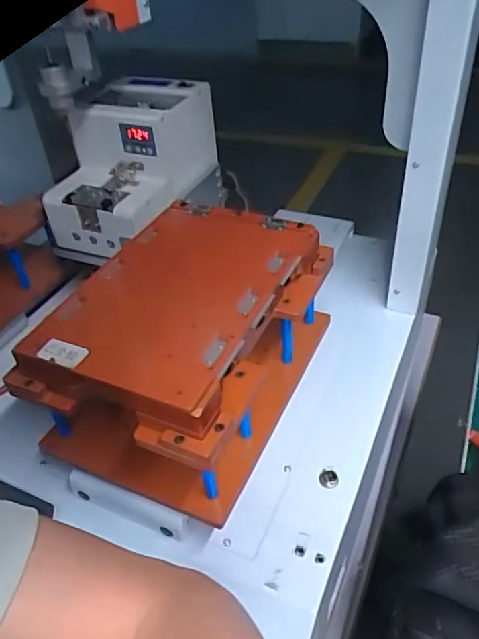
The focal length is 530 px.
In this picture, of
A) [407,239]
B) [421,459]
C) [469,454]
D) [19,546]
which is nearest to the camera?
[19,546]

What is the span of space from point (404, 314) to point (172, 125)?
0.362 m

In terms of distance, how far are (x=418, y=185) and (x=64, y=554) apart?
0.482 meters

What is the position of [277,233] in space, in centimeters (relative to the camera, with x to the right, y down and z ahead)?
(3.6, -8.0, 49.7)

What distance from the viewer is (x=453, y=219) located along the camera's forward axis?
169.8 cm

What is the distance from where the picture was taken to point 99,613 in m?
0.275

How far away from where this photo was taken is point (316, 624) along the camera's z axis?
1.348 feet

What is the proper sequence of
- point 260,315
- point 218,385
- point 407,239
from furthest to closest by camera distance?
1. point 407,239
2. point 260,315
3. point 218,385

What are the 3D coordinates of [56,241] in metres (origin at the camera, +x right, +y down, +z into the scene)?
(-0.222, -0.095, 0.642)

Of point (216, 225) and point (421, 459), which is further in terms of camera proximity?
point (421, 459)

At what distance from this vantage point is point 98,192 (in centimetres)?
59.6

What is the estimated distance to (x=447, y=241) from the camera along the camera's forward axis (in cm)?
166.8

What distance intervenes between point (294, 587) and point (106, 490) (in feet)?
0.595

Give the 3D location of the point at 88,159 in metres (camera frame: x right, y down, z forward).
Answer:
(-0.181, -0.192, 0.635)

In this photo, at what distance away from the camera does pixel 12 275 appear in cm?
63.5

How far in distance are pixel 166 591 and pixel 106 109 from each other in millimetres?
497

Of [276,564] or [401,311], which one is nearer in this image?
[276,564]

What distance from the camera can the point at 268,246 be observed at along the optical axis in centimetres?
48.8

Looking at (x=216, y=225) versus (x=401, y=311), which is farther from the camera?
(x=401, y=311)

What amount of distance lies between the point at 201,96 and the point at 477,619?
577 mm

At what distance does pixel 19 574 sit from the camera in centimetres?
26.9

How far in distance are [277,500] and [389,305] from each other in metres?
0.300

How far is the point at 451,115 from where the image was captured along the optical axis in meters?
0.512
